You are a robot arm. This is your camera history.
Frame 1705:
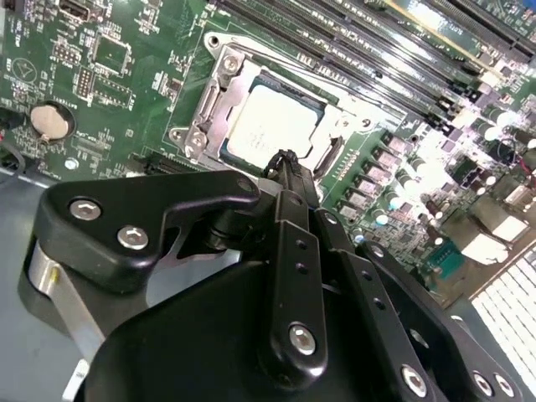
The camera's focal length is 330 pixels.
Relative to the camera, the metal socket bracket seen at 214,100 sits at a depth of 180 millimetres.
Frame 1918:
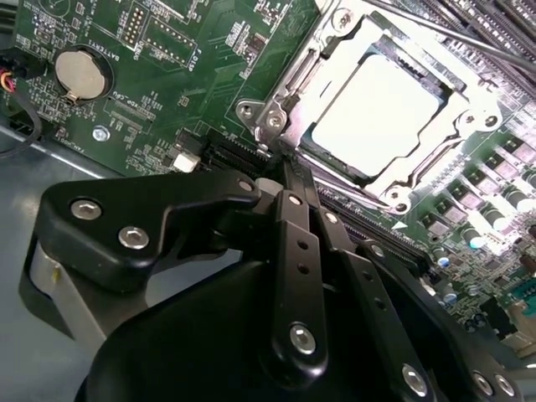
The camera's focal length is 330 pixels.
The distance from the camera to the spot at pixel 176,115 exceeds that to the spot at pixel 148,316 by 90 millimetres.
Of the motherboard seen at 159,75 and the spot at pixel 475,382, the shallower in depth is the spot at pixel 475,382.
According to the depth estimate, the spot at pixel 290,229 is 97 millimetres from the camera.
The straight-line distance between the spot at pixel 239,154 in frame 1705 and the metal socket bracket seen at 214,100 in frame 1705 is 32 millimetres.
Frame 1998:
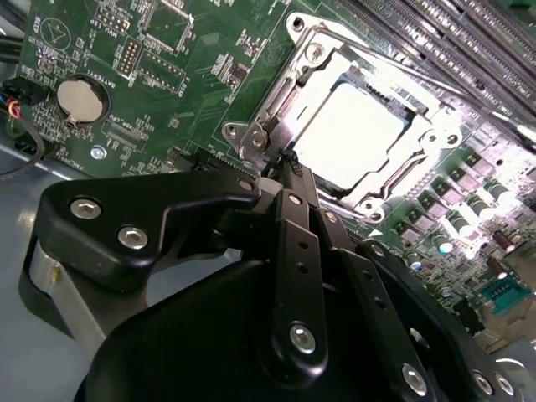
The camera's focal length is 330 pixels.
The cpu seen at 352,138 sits 158 millimetres from the camera.
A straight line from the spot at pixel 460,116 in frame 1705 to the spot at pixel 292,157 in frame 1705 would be 94 millimetres long.
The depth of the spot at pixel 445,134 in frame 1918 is 150 millimetres.
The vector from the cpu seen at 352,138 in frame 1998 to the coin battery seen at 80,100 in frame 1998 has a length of 127 millimetres.
